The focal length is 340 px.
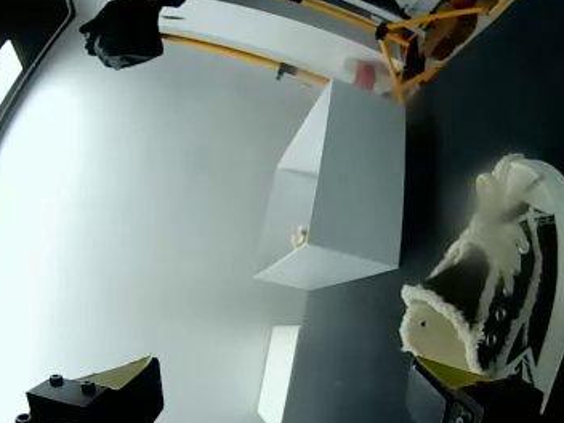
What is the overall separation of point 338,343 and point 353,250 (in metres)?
0.21

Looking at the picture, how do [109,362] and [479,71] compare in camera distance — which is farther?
[109,362]

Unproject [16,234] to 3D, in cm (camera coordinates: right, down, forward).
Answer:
(-141.4, 8.1, 139.7)

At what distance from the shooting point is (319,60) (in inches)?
84.78

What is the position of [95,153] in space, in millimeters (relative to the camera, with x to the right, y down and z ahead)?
(-1003, -337, 1616)

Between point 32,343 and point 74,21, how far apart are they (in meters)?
2.15

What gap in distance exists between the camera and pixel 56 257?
1.42m

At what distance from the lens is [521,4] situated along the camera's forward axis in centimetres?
28.1

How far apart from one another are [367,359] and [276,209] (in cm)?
44.3

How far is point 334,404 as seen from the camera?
1.627 feet

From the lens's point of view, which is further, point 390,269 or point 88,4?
point 88,4

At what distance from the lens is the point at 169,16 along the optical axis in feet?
5.67

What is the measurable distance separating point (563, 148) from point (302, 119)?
5.856 ft

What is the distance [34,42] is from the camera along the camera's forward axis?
1.61 meters

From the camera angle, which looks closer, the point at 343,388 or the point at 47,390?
the point at 47,390

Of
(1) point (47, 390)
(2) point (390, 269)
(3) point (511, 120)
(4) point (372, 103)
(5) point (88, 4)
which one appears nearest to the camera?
(1) point (47, 390)

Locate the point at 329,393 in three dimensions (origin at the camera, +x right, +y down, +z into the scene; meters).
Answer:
(0.083, 0.316, 0.526)

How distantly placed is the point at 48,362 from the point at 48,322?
0.674 feet

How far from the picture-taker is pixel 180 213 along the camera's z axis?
1631mm

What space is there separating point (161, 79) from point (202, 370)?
1.62 meters

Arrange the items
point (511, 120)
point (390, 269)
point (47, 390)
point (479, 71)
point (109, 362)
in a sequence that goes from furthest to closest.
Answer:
1. point (109, 362)
2. point (390, 269)
3. point (479, 71)
4. point (511, 120)
5. point (47, 390)

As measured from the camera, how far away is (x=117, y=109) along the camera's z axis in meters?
1.71

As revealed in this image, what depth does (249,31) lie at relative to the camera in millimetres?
1978
